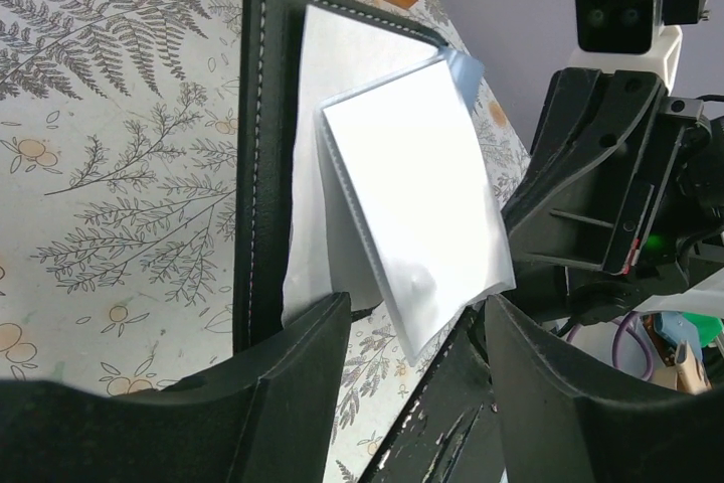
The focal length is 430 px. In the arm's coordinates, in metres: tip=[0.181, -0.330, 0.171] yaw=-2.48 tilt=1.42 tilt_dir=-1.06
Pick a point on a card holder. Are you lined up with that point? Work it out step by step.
Card holder: pixel (266, 133)
Where the gripper would land if it went straight down: (418, 300)
Offset right in the picture ≈ -0.070 m
Offset up in the picture ≈ 0.018 m
Picture right, in the arm's axes = (cos(yaw), sin(yaw)) = (cos(-2.48), sin(-2.48)) = (-0.789, -0.614)
Picture up, in the arm's axes = (-sin(yaw), cos(yaw)) = (0.614, -0.789)
Move = offset right · picture right + offset up · picture up = -0.070 · (-0.789, -0.614) + 0.018 · (0.614, -0.789) = (0.066, 0.029) m
Goal = tip + move = (0.181, -0.330) + (0.066, 0.029) = (0.247, -0.301) m
Distance to move = √(0.066² + 0.029²) = 0.072 m
Lined up (within 0.02 m)? 0.072 ≥ 0.02, so no
